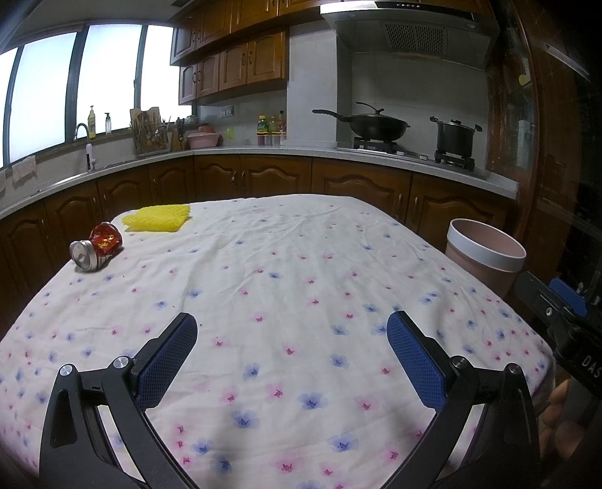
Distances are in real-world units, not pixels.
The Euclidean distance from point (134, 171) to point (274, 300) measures 53.0 inches.
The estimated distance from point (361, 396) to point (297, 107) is 57.6 inches.
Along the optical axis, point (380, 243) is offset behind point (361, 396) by 9.0 inches.
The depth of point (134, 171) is 43.3 inches.
